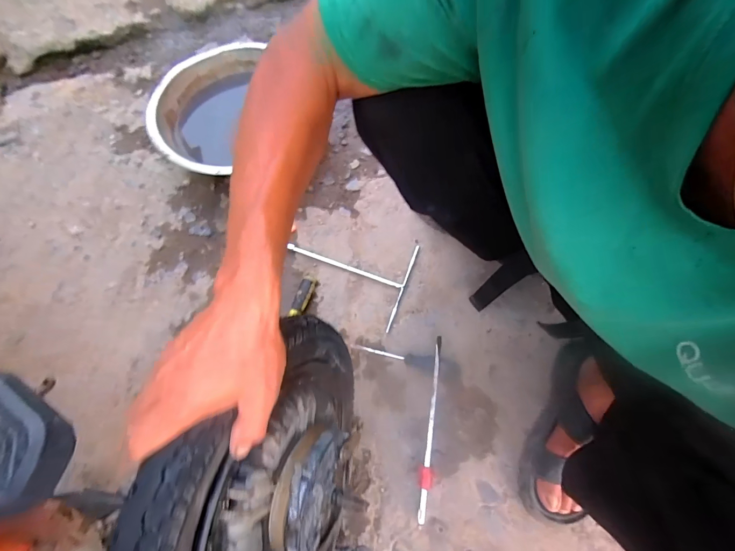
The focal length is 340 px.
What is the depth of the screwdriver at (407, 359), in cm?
58.8
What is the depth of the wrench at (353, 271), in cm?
66.6
